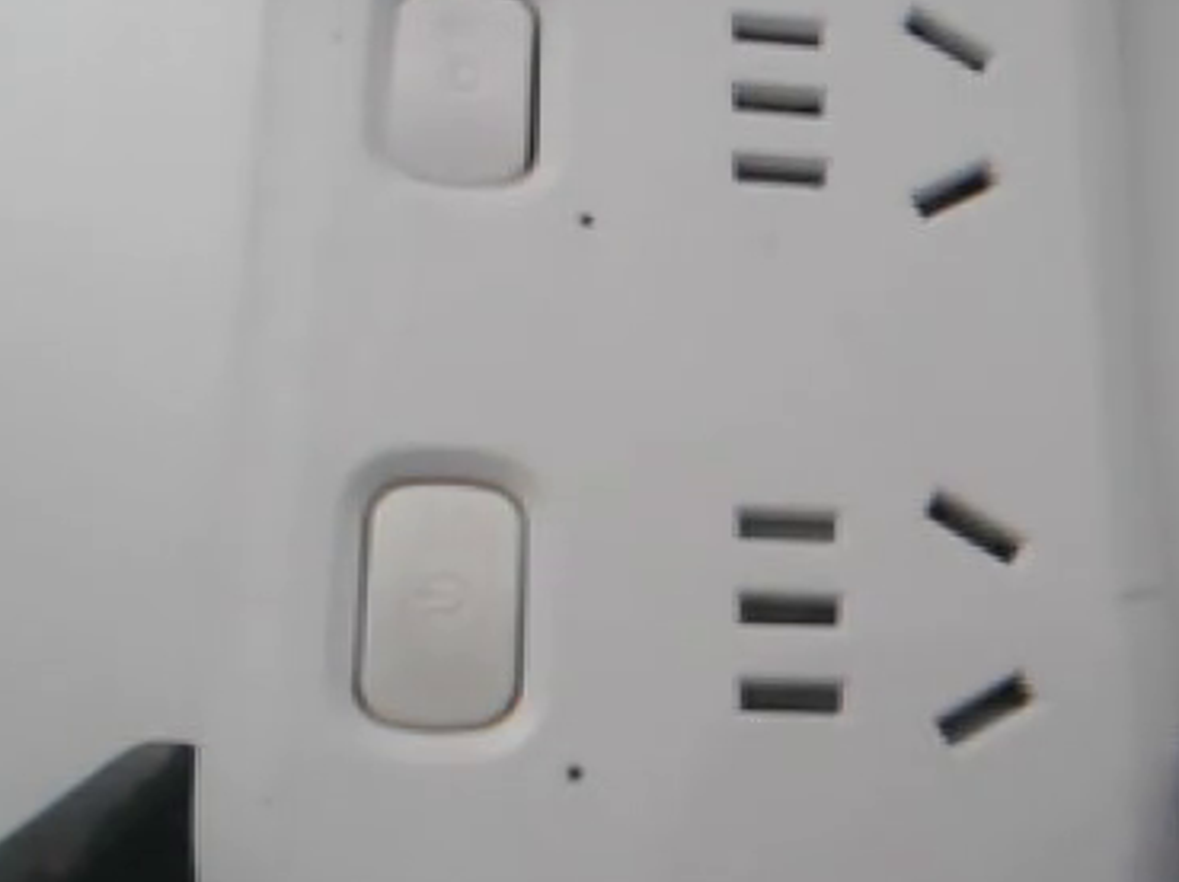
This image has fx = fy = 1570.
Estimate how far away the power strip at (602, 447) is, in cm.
11.6
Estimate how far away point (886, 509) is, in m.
0.11
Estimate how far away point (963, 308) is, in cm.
12.0
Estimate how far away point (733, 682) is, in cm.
10.9
